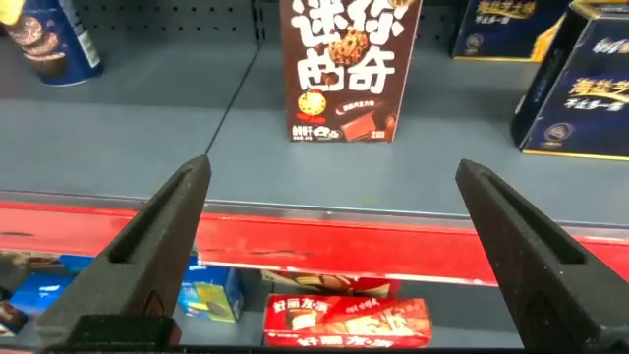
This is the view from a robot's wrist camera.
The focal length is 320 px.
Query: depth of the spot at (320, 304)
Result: roughly 501 mm
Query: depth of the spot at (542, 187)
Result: roughly 246 mm
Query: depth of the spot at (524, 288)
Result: roughly 85 mm
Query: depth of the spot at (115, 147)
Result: roughly 281 mm
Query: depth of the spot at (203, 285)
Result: roughly 514 mm
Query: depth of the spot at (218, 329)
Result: roughly 573 mm
